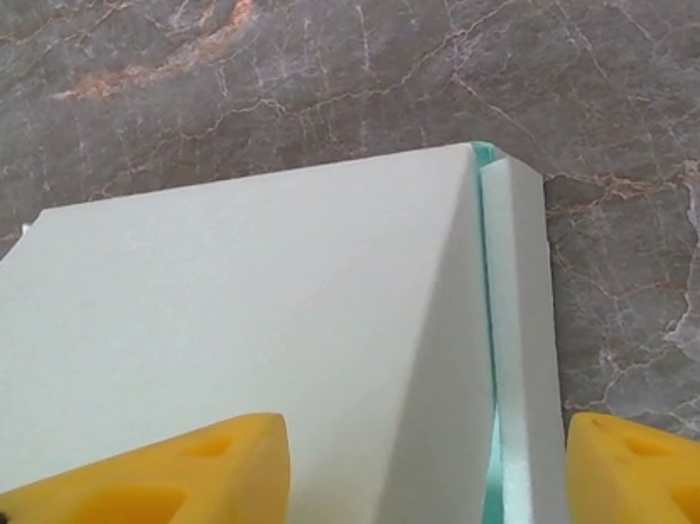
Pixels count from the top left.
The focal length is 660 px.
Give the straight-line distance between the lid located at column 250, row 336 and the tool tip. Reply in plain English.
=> The fingertips are 1.9 inches from the lid located at column 250, row 336.
